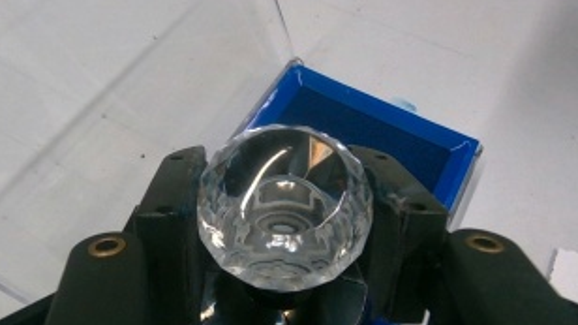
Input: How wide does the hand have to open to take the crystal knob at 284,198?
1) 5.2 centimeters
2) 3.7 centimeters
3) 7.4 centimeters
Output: 2
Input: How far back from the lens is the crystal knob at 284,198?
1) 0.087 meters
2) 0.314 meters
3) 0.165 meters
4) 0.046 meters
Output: 1
